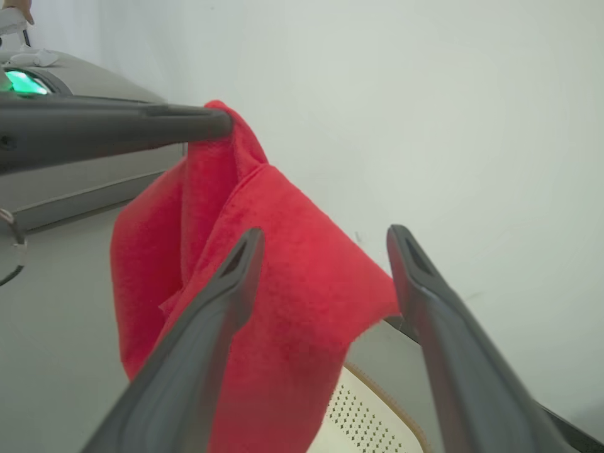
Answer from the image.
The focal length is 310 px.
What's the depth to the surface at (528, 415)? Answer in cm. ~5.2 centimeters
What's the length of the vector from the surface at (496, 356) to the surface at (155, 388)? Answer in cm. ~6.8 centimeters
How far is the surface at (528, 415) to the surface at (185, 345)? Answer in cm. ~6.7 centimeters
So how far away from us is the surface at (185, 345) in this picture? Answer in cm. ~6.9 centimeters
